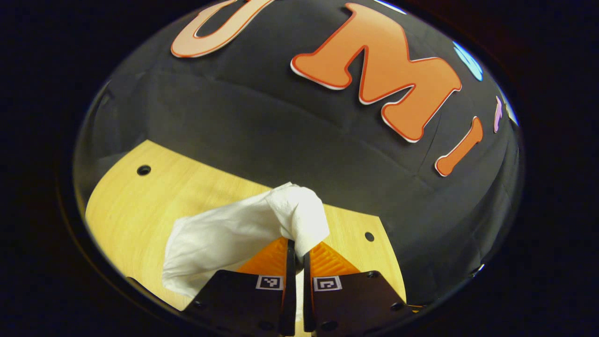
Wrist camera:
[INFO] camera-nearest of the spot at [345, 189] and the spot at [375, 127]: the spot at [375, 127]
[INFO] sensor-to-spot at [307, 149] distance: 36.6 centimeters
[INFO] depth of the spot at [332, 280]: 6.3 centimeters
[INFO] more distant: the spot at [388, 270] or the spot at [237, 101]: the spot at [388, 270]
